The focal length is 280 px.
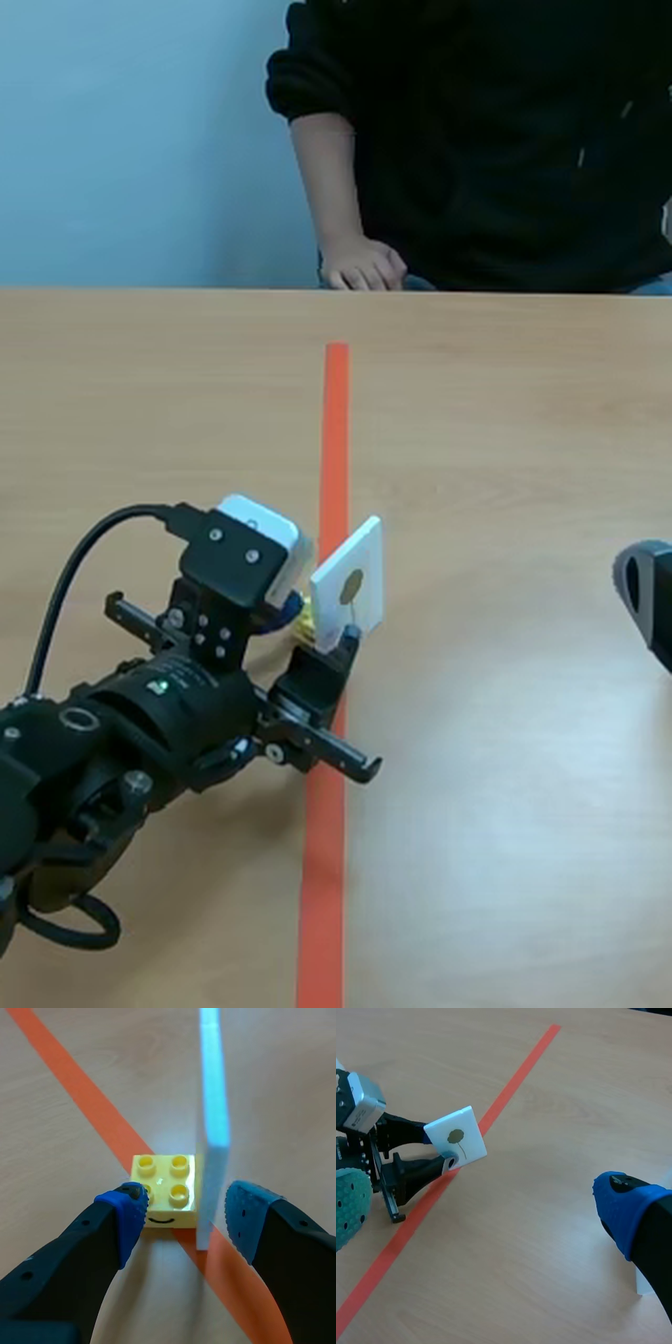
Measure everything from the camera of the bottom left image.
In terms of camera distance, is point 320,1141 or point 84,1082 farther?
point 84,1082

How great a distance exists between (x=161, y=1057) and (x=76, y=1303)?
0.181m

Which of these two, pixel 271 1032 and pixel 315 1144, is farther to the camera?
pixel 271 1032

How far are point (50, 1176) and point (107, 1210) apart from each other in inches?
2.49

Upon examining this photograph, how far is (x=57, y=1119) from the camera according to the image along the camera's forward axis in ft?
0.578

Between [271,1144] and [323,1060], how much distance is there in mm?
95

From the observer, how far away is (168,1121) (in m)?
0.173

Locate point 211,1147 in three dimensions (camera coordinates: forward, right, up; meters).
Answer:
(0.069, 0.011, 0.007)

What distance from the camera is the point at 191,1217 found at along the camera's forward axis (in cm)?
12.7

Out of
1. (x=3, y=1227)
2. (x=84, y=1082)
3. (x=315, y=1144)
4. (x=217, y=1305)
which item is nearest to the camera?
(x=217, y=1305)

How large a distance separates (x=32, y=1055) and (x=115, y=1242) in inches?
7.08

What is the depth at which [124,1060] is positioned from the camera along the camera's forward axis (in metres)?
0.208

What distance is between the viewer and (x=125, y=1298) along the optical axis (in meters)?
0.118

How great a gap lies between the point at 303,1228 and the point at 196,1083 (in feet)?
0.432

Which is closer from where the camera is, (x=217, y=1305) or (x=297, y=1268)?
(x=297, y=1268)

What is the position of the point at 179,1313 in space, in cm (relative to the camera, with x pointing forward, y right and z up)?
(11.4, 0.5, -5.8)

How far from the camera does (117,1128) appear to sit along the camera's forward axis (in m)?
0.171

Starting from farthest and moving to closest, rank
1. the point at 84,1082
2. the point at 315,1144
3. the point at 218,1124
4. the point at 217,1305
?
the point at 84,1082 > the point at 315,1144 > the point at 217,1305 > the point at 218,1124

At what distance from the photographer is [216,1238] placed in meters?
0.132

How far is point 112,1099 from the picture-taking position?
0.185 meters

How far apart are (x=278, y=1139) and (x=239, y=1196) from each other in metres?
0.060

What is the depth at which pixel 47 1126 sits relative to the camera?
0.569 feet

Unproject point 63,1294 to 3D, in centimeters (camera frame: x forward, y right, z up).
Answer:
(7.8, -3.0, -3.4)
